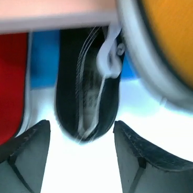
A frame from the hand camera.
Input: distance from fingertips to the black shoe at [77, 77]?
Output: 0.038m
